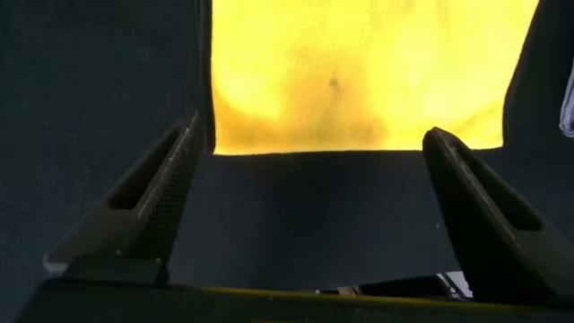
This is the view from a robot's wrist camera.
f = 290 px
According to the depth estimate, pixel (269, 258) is 0.316m from the camera.
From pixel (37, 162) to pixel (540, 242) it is 0.312m.
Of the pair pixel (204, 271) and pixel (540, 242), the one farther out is pixel (204, 271).
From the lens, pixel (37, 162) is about 0.233m away.
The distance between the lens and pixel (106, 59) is 0.216m.
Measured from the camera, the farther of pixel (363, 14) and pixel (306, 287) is pixel (306, 287).
